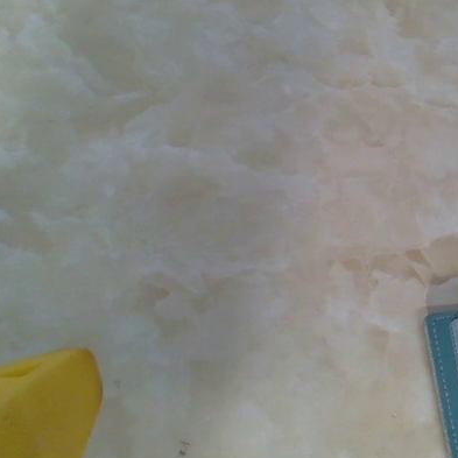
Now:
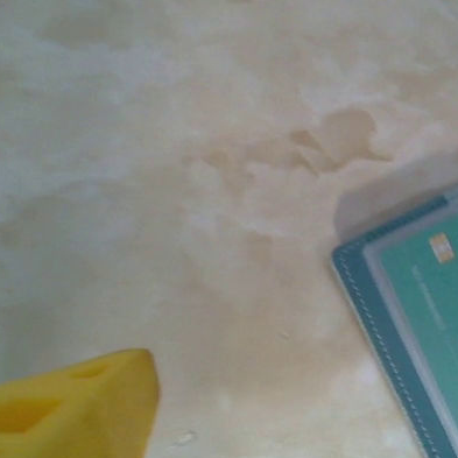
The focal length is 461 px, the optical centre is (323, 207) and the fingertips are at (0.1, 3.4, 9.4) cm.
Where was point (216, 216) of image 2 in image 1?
[348, 309]
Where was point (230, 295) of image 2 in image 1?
[354, 375]
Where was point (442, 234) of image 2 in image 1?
out of view
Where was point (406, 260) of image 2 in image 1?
out of view
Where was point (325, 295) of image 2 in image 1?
[426, 384]
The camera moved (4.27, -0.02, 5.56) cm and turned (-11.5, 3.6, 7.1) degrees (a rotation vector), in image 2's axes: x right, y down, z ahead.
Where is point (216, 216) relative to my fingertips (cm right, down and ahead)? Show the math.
Match in image 1: (348, 309)
Lens distortion: small
Corrected for the turn = (348, 309) rotated by (11.5, -3.6, -7.1) degrees = (325, 213)
Disparity in x = 325 - 216 = 109 px
Pixels from centre = 325 - 323 = 2 px
Depth = (focal length * move right - pixels from centre * move ahead) / disparity = (461 * 4.27 - 2 * 5.56) / 109 = (1968.47 - 11.12) / 109 = 1957.35 / 109 = 18.0 cm
Right of the camera = (x - centre x) * depth / focal length = (216 - 323) * 18.0 / 461 = -4.2 cm
Down from the camera = (y - centre y) * depth / focal length = (216 - 207) * 18.0 / 461 = 0.4 cm
From the fingertips = (right, down, depth) - fingertips = (-4.2, 0.4, 18.0) - (0.1, 3.4, 9.4) = (-4.3, -3.0, 8.6) cm
Between the fingers? no
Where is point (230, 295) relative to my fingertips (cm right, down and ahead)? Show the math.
Match in image 1: (354, 375)
Lens distortion: small
Corrected for the turn = (354, 375) rotated by (11.5, -3.6, -7.1) degrees = (338, 273)
Disparity in x = 338 - 230 = 108 px
Pixels from centre = 338 - 323 = 15 px
Depth = (focal length * move right - pixels from centre * move ahead) / disparity = (461 * 4.27 - 15 * 5.56) / 108 = (1968.47 - 83.4) / 108 = 1885.07 / 108 = 17.5 cm
Right of the camera = (x - centre x) * depth / focal length = (230 - 323) * 17.5 / 461 = -3.5 cm
Down from the camera = (y - centre y) * depth / focal length = (295 - 207) * 17.5 / 461 = 3.3 cm
From the fingertips = (right, down, depth) - fingertips = (-3.5, 3.3, 17.5) - (0.1, 3.4, 9.4) = (-3.6, -0.1, 8.1) cm
Between the fingers? no
